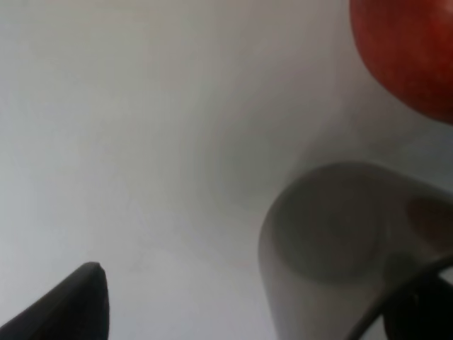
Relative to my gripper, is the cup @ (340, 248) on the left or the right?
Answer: right
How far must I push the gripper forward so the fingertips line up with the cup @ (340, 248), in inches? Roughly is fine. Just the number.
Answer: 2
